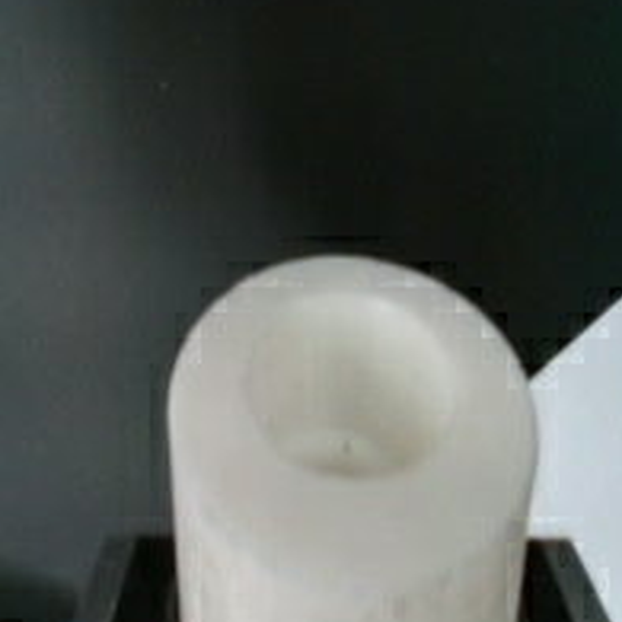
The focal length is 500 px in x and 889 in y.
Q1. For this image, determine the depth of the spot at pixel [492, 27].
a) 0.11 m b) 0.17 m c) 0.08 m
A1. a

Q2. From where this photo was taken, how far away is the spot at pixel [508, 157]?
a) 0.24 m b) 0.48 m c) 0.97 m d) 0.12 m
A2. d

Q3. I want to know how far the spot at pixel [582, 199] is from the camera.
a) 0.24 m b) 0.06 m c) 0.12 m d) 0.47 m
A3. c

